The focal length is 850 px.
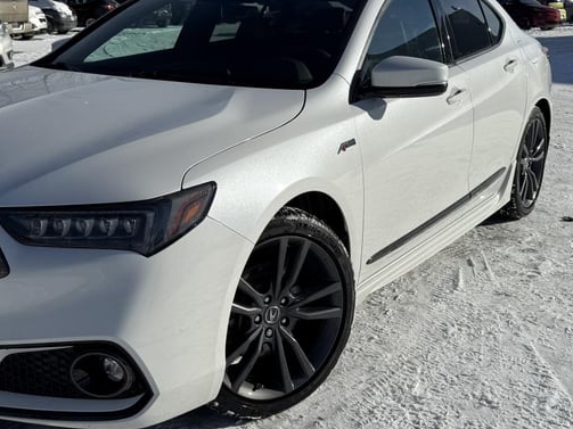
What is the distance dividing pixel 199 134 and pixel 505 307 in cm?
204

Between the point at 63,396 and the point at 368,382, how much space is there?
1.32 m

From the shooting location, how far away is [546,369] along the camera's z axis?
354cm

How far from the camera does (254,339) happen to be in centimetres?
284

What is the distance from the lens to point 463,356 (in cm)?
362

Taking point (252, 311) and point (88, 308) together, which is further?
point (252, 311)

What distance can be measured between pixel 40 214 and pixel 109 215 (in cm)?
20

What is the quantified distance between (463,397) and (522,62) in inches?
99.9

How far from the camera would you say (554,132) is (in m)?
8.92

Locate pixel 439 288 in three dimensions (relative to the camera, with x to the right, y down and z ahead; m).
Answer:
(0.75, 0.36, 4.37)

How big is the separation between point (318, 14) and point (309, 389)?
5.39 ft

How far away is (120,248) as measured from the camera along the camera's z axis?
2.37 m

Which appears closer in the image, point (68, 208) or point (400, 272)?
point (68, 208)

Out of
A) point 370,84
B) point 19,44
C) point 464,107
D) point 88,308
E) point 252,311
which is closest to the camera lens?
point 88,308

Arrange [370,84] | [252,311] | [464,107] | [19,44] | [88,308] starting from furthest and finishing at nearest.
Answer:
[19,44] → [464,107] → [370,84] → [252,311] → [88,308]

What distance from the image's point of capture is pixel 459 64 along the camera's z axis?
430 centimetres

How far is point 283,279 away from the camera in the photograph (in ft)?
9.52

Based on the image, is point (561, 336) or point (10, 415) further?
point (561, 336)

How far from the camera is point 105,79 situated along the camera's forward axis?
11.8 ft

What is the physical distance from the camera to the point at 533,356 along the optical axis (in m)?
3.65

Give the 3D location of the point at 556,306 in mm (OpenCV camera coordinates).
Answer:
(1250, 422, 4205)

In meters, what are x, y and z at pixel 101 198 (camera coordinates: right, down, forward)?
(-0.53, -0.04, 2.39)

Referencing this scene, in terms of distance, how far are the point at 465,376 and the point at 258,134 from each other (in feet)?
4.35
